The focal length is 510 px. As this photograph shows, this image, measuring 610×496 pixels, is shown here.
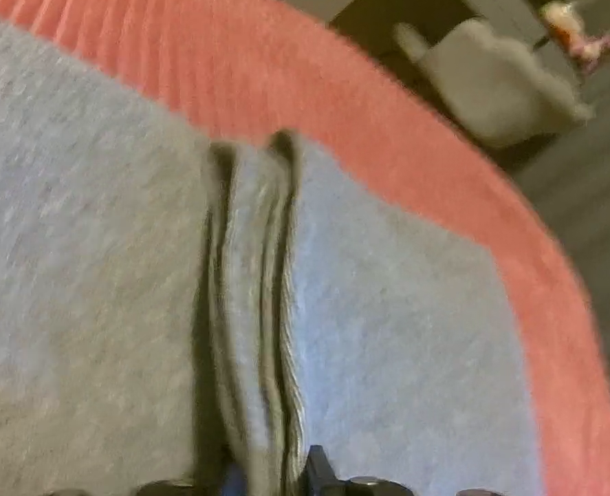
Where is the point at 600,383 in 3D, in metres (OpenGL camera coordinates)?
(0.365, -0.150, -0.542)

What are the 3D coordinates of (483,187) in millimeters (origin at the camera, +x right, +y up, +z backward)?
(207, 76, -579)

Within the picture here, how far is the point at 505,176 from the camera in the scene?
158.1cm

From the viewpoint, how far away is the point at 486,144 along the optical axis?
1.437 metres

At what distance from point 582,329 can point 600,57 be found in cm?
129.9

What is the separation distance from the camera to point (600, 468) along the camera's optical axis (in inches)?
16.25

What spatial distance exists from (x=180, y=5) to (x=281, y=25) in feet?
0.412

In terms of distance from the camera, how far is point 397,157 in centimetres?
42.8

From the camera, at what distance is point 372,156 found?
0.391m

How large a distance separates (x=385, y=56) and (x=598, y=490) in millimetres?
1363

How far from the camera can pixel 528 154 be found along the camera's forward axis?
5.066ft

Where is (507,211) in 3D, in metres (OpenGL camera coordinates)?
(0.249, 0.051, -0.603)

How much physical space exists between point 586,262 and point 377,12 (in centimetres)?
89.8

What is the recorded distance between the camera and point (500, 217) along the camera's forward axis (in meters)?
0.565

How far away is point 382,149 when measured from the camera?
0.415 meters

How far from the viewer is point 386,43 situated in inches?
57.37

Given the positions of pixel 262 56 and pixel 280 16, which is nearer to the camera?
pixel 262 56

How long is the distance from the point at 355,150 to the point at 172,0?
0.169 meters

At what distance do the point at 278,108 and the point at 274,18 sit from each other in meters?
0.149
